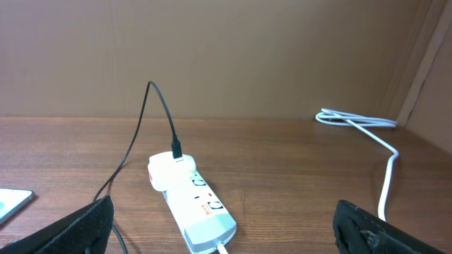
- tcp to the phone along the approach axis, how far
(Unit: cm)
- 18.9 cm
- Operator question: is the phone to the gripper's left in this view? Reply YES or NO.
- YES
